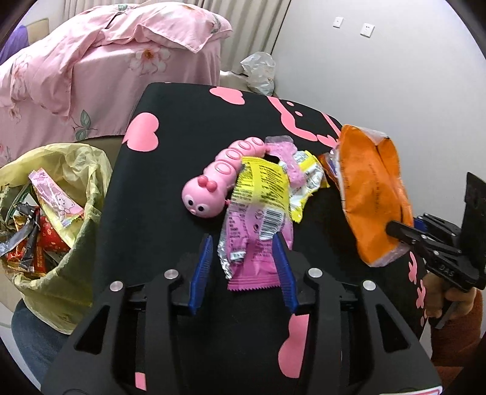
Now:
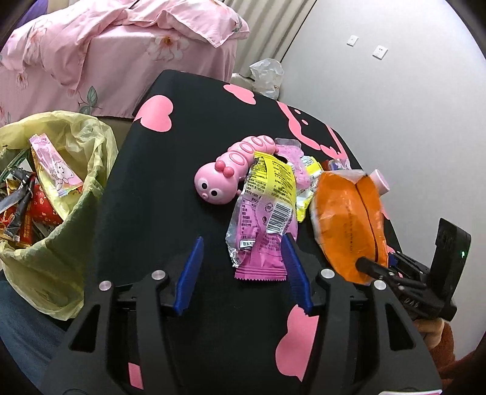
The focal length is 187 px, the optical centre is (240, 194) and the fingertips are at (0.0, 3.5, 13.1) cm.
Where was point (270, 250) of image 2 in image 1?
[265, 257]
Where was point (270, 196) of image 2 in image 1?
[258, 204]
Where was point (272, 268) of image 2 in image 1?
[268, 275]
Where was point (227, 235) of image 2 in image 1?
[219, 247]
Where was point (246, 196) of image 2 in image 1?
[232, 208]
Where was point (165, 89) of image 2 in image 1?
[150, 105]
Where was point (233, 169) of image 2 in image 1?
[216, 182]
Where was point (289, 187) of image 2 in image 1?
[279, 190]
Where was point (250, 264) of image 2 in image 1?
[244, 274]
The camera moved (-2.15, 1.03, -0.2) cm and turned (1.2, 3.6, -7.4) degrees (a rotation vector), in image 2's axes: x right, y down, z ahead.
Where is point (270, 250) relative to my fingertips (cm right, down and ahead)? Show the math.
Match in image 1: (265, 257)
Lens distortion: small
Without the rotation = (265, 257) rotated by (-1.2, -3.6, 7.4) degrees = (245, 263)
Shift in x = 245 - 270 = -25 px
Pixels from centre = 245 - 240 = 5 px
Depth = (focal length × move right - pixels from centre × move ahead) / shift = (187 × (-2.15) - 5 × (-0.2)) / (-25) = (-402.05 - (-1)) / (-25) = -401.05 / (-25) = 16.0 cm
Right of the camera ≈ 2.6 cm
Down from the camera ≈ 5.0 cm
From the fingertips = (right, down, depth) - fingertips = (2.6, 5.0, 16.0) - (0.0, 3.5, 13.1) = (2.6, 1.5, 2.9) cm
Between the fingers? no
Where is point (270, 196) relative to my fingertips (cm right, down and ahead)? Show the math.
Match in image 1: (258, 204)
Lens distortion: small
Without the rotation = (258, 204) rotated by (-1.2, -3.6, 7.4) degrees = (245, 209)
Shift in x = 245 - 270 = -25 px
Pixels from centre = 245 - 240 = 5 px
Depth = (focal length × move right - pixels from centre × move ahead) / shift = (187 × (-2.15) - 5 × (-0.2)) / (-25) = (-402.05 - (-1)) / (-25) = -401.05 / (-25) = 16.0 cm
Right of the camera = (x - centre x) × depth / focal length = (270 - 240) × 16.0 / 187 = 2.6 cm
Down from the camera = (y - centre y) × depth / focal length = (196 - 194) × 16.0 / 187 = 0.2 cm
From the fingertips = (right, down, depth) - fingertips = (2.6, 0.2, 16.0) - (0.0, 3.5, 13.1) = (2.6, -3.3, 2.9) cm
Between the fingers? no
